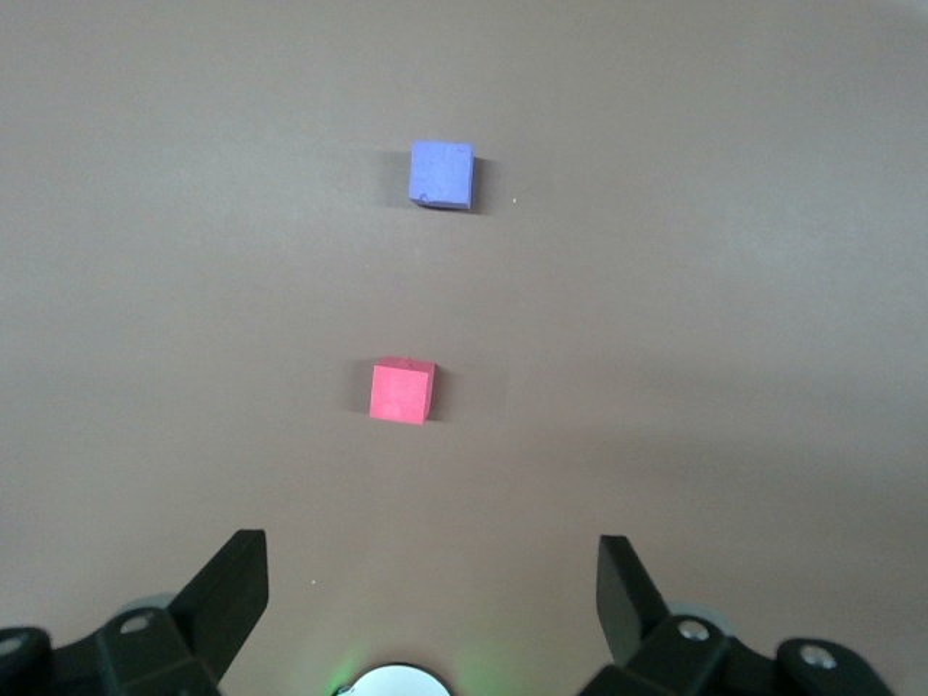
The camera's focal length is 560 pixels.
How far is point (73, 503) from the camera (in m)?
0.713
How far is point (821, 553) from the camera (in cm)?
67.5
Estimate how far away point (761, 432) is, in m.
0.656
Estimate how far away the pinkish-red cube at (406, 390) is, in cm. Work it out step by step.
Physical size ≈ 6.6 cm
Edge pixels: (372, 385), (432, 395)
Size in the image = √((432 - 372)² + (395 - 385)²) = 61 px
Depth = focal length · physical size / size in the image = 560 · 6.6 / 61 = 60.6 cm
